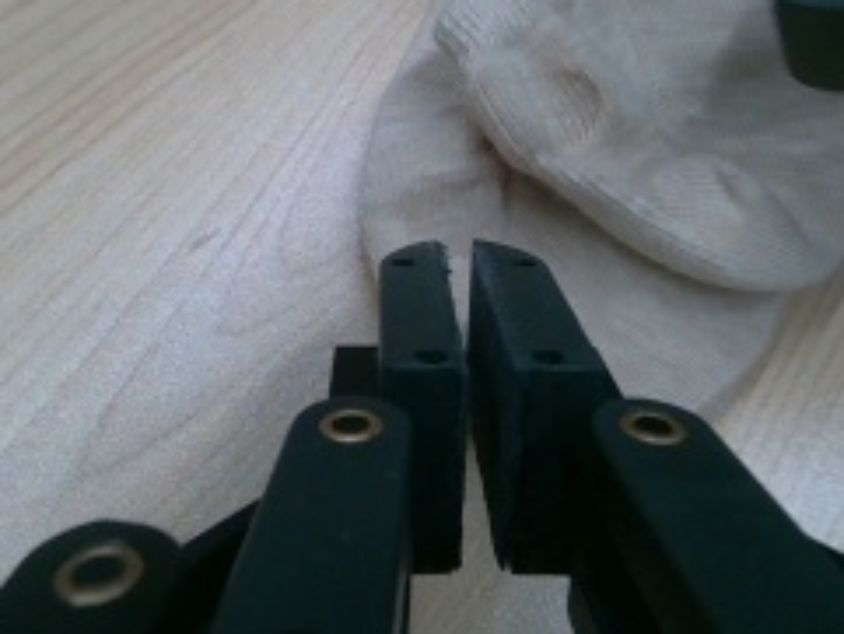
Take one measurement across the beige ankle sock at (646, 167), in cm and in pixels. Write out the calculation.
Physical span ≈ 8.9 cm
Endpoints: (412, 51), (835, 262)
Span in the image = sqrt((835 - 412)^2 + (262 - 51)^2) = 473 px
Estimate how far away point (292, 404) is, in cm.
12.4
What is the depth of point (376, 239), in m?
0.128
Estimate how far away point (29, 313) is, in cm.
12.9
